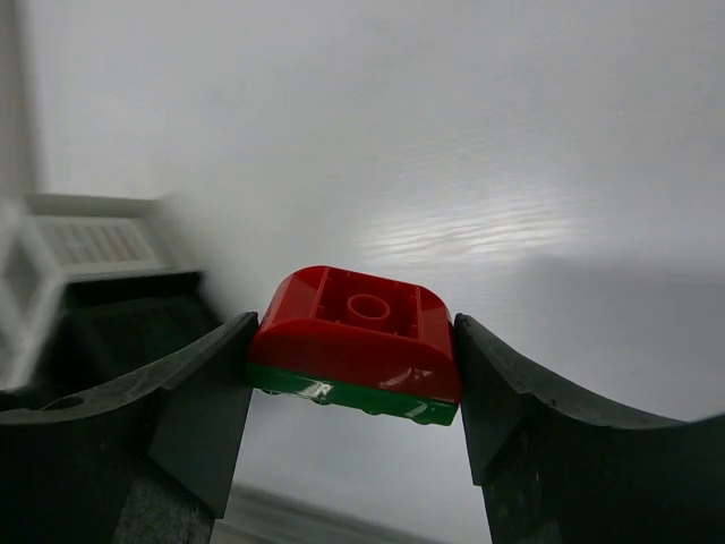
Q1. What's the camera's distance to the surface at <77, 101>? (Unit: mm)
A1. It's 485 millimeters away.

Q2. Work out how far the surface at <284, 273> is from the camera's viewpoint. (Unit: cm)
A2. It's about 36.2 centimeters away.

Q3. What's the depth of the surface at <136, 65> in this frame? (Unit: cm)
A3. About 43.0 centimeters.

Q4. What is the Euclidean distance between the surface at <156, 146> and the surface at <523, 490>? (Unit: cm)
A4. My estimate is 44.8 centimeters.

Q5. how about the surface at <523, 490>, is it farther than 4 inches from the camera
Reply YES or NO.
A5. NO

